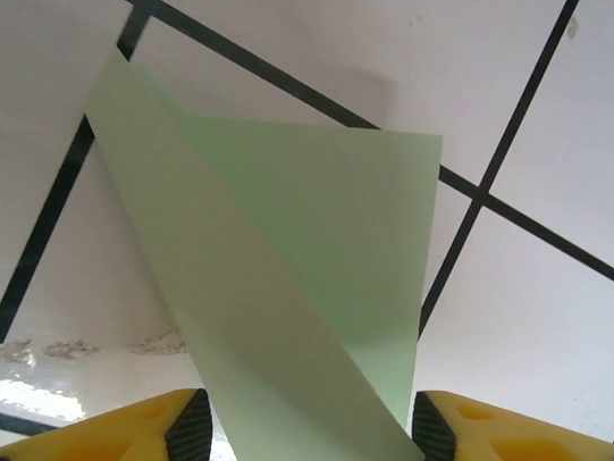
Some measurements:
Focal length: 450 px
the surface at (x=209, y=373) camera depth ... 10.0 cm
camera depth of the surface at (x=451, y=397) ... 8.4 cm
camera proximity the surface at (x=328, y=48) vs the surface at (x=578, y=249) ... the surface at (x=328, y=48)
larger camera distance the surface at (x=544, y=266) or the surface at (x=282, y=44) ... the surface at (x=544, y=266)
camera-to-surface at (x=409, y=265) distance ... 12.5 cm
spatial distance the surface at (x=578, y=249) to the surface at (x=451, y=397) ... 8.8 cm
